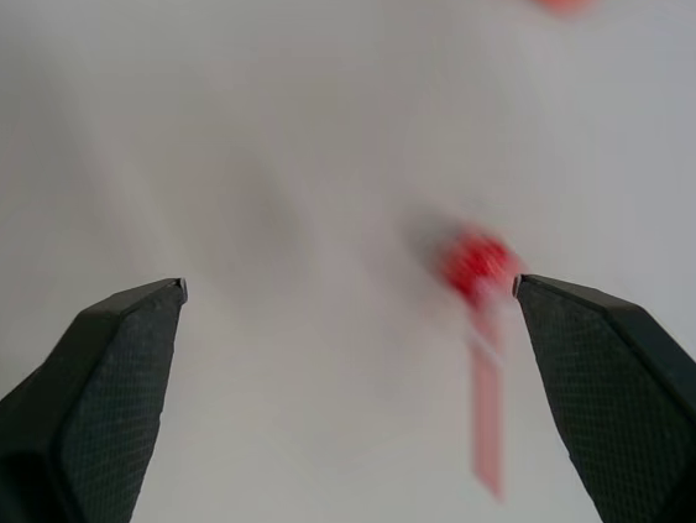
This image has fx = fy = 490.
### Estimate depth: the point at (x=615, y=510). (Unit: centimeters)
7.1 centimeters.

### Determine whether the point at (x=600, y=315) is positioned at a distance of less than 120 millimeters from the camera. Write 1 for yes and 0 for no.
1

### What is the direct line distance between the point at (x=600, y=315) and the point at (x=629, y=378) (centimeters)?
1.1 centimeters.

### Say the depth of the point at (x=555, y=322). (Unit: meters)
0.090 meters.

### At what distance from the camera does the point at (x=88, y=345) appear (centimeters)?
6.7 centimeters.

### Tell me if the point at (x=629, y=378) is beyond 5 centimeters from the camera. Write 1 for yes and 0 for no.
1

